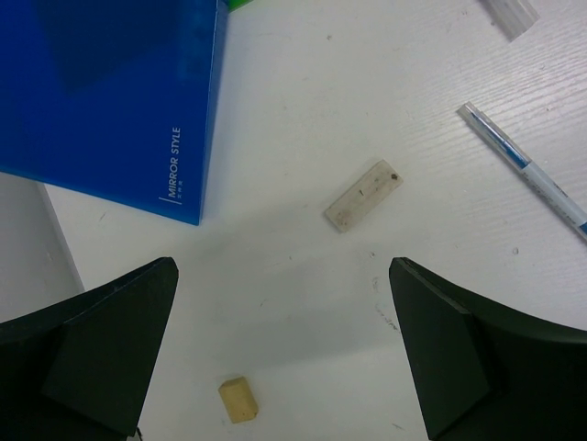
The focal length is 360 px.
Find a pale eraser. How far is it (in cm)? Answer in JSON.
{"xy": [382, 179], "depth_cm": 23.7}
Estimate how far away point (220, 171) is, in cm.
27.7
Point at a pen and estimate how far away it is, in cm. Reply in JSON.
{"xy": [537, 178], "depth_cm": 21.9}
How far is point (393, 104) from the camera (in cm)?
23.7
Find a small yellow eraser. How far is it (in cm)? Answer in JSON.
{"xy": [237, 397], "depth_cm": 29.1}
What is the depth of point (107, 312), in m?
0.096
